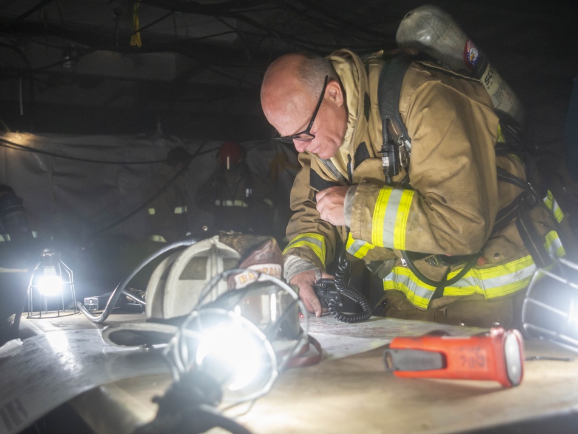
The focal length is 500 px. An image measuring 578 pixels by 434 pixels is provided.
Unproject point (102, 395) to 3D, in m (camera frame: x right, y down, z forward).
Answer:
(-0.42, 0.41, 1.15)

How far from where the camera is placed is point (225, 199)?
24.8ft

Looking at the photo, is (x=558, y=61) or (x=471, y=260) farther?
(x=558, y=61)

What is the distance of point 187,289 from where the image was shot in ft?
4.53

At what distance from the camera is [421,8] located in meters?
2.36

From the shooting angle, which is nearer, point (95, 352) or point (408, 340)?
point (408, 340)

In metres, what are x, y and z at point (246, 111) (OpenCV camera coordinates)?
(-0.64, -1.58, 7.57)

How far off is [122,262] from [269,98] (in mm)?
5206

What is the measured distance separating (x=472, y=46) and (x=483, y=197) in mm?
872

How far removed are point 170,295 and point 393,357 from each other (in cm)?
61

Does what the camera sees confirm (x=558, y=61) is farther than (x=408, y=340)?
Yes

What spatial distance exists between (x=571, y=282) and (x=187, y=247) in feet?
3.37

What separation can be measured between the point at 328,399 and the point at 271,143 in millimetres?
6908

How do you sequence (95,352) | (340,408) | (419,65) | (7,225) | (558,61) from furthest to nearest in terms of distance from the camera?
1. (558,61)
2. (7,225)
3. (419,65)
4. (95,352)
5. (340,408)

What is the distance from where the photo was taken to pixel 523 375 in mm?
1191

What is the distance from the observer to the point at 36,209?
662cm

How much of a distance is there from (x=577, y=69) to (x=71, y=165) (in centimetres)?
661

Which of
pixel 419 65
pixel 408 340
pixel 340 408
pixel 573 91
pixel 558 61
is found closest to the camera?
pixel 340 408

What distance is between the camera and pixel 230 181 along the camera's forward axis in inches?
299

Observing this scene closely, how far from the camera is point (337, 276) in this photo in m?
2.36

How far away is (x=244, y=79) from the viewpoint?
704 cm

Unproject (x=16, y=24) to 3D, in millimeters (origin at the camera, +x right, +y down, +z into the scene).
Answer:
(-2683, -1895, 4934)

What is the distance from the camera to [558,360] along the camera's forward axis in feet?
4.45
